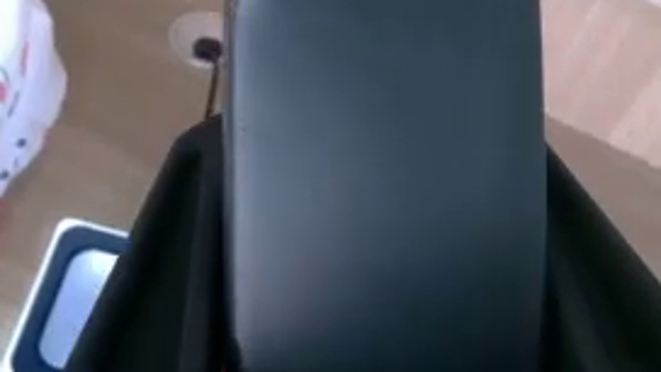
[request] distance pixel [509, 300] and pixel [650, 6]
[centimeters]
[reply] about 53 centimetres
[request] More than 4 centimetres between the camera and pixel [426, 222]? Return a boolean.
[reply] true
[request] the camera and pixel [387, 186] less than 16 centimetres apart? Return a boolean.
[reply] true
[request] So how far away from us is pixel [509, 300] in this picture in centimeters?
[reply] about 9 centimetres
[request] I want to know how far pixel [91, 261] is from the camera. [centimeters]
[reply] about 43 centimetres
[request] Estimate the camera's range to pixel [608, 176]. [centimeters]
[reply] about 65 centimetres
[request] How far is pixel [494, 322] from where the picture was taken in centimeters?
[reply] about 9 centimetres
